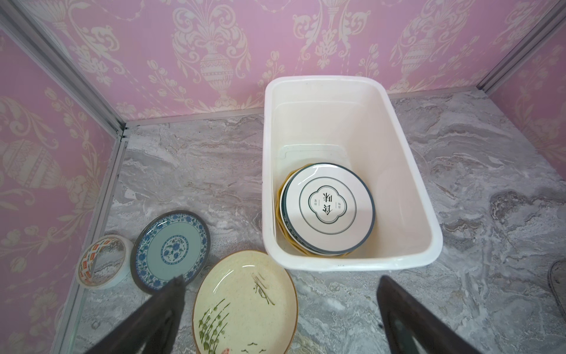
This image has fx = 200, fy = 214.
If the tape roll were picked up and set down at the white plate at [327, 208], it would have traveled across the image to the right.
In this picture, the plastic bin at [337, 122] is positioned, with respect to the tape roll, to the right.
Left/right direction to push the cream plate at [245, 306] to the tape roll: left.
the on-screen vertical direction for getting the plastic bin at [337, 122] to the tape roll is down
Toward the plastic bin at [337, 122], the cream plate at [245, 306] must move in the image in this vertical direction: up.
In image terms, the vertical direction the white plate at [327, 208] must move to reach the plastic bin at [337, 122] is up.
